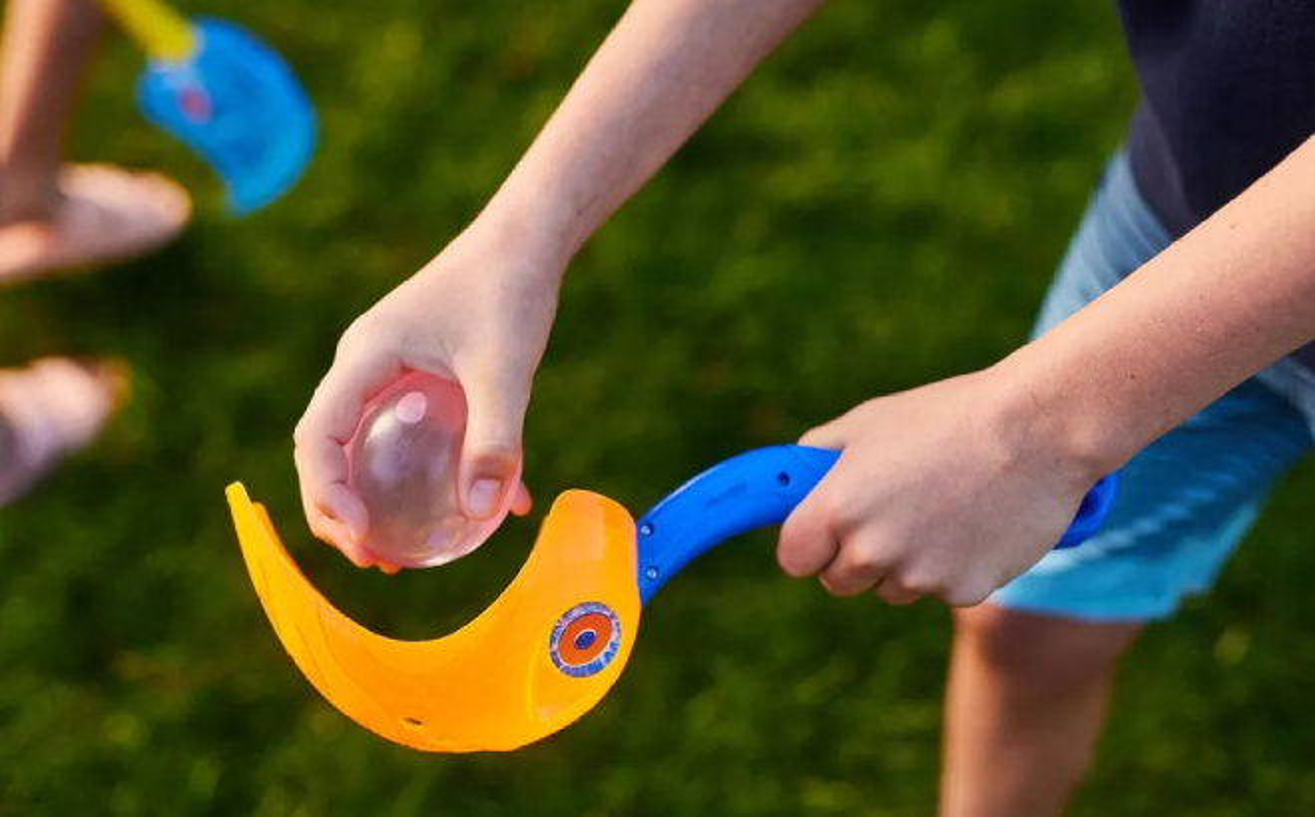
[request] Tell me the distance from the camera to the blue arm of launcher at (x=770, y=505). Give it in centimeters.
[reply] 77.6 centimeters
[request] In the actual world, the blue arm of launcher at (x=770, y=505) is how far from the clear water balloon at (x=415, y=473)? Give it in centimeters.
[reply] 13.0 centimeters
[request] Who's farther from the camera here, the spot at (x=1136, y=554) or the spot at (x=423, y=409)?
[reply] The spot at (x=1136, y=554)
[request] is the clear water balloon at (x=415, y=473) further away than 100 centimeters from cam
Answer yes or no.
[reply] No
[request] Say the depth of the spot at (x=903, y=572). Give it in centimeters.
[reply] 74.3 centimeters
